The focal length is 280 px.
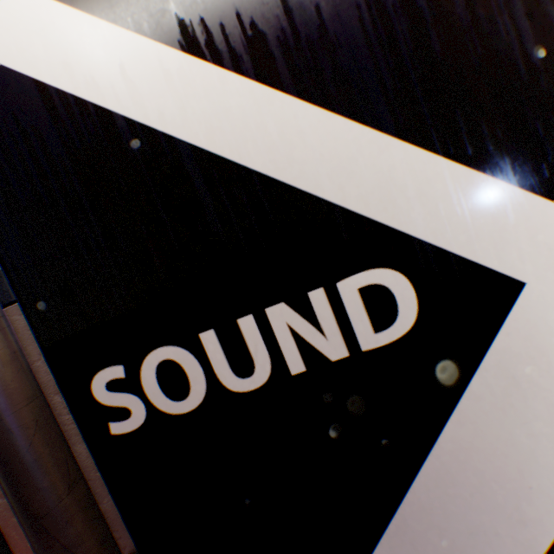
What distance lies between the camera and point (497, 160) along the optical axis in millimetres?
848

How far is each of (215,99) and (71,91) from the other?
506 mm

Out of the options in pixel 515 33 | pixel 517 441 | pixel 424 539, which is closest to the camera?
pixel 515 33

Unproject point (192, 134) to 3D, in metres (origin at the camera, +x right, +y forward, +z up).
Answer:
(-0.28, 0.92, 0.47)

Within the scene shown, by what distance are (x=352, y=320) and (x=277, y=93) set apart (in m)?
0.78

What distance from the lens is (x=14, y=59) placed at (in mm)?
949

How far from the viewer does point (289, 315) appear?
0.96m

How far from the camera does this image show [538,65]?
0.81 metres

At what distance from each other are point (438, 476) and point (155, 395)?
1068 millimetres

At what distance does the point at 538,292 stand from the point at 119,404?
4.99 ft

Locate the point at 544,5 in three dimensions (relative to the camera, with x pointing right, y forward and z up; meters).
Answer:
(0.76, 0.79, 0.77)

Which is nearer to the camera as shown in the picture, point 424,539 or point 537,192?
point 537,192

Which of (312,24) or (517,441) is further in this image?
(517,441)

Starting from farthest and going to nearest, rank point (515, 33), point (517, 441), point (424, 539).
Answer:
point (424, 539) → point (517, 441) → point (515, 33)

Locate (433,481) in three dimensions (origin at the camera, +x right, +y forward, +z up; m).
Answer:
(0.56, 0.99, -0.73)

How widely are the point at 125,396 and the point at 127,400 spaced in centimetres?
2

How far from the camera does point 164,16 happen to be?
89cm

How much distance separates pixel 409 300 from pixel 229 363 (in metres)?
0.66

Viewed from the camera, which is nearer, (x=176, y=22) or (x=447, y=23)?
(x=447, y=23)

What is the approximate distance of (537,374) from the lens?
912mm

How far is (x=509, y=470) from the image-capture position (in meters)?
0.96

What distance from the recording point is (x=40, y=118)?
3.16 feet

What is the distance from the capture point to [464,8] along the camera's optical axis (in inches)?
31.9
